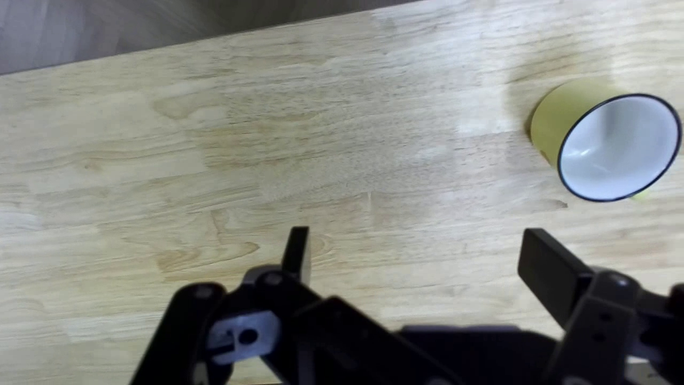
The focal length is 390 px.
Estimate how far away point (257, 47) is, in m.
0.39
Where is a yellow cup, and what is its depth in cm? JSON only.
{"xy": [604, 130], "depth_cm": 39.6}
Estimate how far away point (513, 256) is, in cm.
49.0
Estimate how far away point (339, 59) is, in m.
0.39
